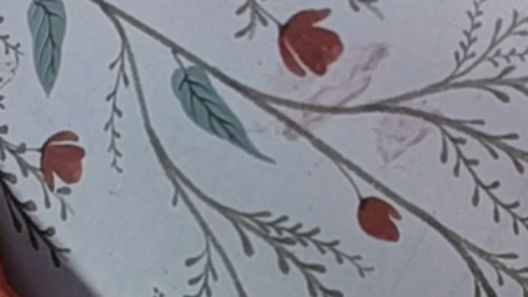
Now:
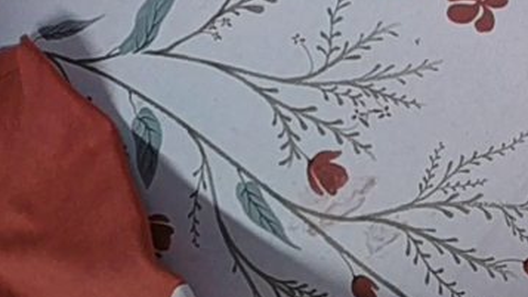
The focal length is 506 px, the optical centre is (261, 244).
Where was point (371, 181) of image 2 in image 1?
[380, 50]
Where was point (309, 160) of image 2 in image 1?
[282, 26]
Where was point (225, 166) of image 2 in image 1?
[155, 48]
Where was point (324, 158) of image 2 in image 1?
[304, 22]
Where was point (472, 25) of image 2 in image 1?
out of view
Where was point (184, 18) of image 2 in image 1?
out of view
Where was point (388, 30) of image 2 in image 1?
out of view
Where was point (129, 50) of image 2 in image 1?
out of view
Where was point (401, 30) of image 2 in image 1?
out of view
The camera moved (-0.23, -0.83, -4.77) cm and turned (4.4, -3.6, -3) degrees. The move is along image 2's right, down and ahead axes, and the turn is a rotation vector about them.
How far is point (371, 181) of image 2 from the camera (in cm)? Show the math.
In image 1: (380, 50)
Lens distortion: too large to triangulate
Estimated depth ≈ 12.4 cm
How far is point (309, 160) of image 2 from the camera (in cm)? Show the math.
In image 1: (282, 26)
Lens distortion: too large to triangulate
Estimated depth ≈ 12.9 cm
